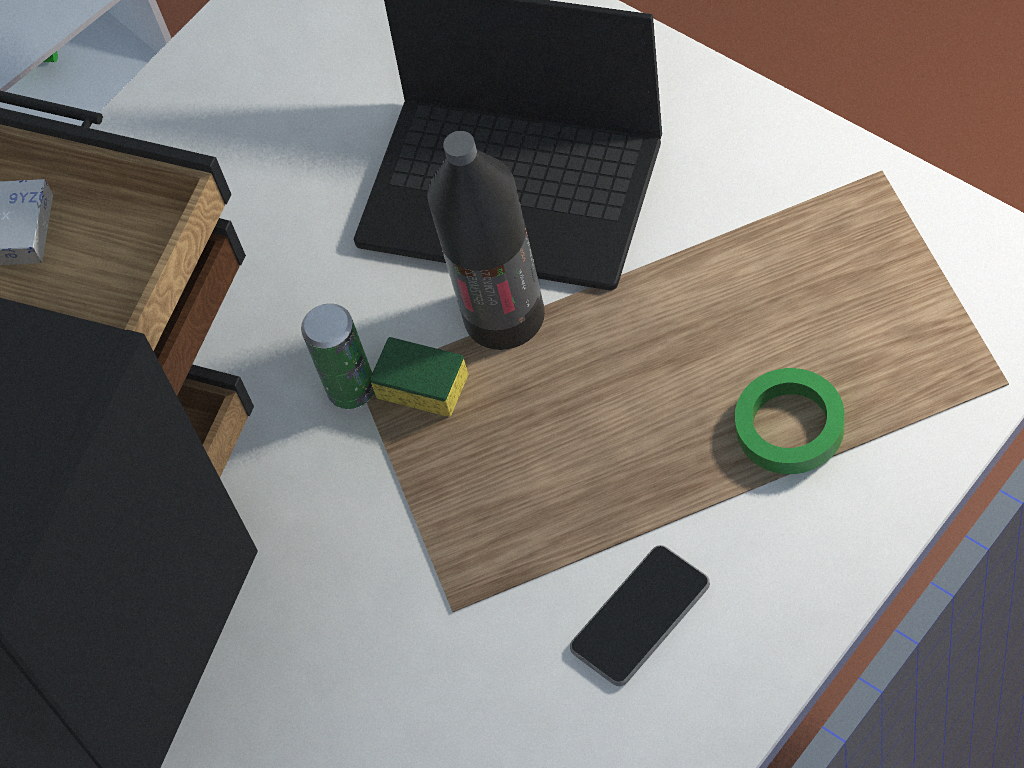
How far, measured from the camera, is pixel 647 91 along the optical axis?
8.199 feet

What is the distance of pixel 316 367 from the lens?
7.840 feet

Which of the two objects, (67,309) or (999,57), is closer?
(67,309)

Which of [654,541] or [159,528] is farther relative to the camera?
[654,541]

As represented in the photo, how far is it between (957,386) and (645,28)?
0.493 meters

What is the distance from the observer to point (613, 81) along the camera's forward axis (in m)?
2.502

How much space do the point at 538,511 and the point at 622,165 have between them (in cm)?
42.4

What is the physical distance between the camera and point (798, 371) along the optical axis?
2368mm

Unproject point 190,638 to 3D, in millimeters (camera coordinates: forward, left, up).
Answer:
(2268, 315, -249)

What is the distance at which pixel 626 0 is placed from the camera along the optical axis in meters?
3.571

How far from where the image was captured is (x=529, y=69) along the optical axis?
2.526 meters

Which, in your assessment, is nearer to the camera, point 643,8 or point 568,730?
point 568,730

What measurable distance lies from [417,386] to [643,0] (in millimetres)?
1340

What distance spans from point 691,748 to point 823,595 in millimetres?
203

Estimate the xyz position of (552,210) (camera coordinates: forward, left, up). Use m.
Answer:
(2.525, -0.044, 0.189)

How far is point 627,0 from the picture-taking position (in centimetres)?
357.1

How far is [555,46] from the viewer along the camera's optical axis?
248.4 centimetres
